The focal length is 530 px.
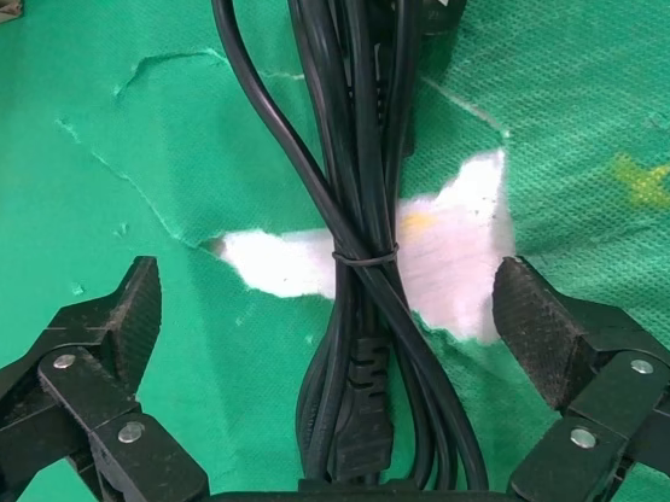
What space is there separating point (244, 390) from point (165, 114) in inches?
4.58

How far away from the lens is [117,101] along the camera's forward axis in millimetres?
208

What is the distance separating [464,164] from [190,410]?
0.16 m

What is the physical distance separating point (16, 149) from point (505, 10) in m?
0.22

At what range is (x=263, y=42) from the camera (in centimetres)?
18.0

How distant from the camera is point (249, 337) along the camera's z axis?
0.21 meters

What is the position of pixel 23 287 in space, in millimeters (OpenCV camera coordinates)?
(-158, 19, 254)

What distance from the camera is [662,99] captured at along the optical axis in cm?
14.5

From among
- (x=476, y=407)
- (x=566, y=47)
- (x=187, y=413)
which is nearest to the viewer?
(x=566, y=47)

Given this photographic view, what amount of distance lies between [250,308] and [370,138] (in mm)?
94

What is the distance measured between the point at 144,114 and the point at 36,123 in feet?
0.21

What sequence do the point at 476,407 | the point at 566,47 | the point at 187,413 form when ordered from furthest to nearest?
1. the point at 187,413
2. the point at 476,407
3. the point at 566,47

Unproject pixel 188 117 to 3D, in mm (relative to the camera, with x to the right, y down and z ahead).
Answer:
(-56, -51, 197)

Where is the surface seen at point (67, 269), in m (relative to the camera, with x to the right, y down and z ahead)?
(-0.128, 0.009, 0.240)

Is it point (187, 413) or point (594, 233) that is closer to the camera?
point (594, 233)

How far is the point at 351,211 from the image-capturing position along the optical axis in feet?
0.49

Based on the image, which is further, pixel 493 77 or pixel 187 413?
pixel 187 413

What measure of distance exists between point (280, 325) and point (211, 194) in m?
0.06

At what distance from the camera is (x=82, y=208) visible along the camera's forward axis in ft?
0.75

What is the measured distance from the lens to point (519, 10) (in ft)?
0.50

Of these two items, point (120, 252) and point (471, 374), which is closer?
point (471, 374)

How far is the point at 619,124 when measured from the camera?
150 millimetres

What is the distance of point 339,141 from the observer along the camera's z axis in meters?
0.14
